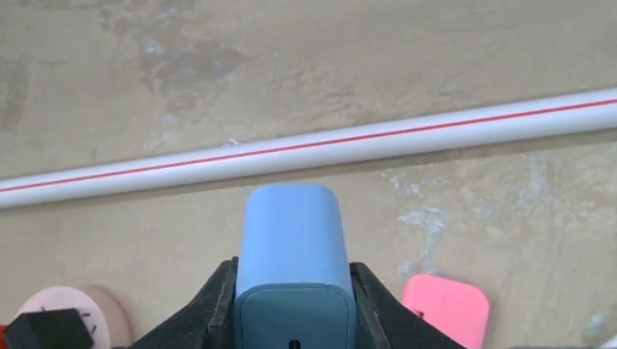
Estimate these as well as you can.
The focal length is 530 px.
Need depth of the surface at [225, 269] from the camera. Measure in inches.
The camera is 5.6 inches from the surface at [225, 269].
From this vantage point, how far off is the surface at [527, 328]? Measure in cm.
It's 34.1 centimeters away.
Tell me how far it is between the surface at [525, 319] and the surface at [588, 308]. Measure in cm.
I get 3.9 centimeters.
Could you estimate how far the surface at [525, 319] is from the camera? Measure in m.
Roughly 0.343 meters.
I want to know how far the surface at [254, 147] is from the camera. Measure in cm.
About 39.8 centimeters.
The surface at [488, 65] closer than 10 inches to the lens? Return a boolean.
False
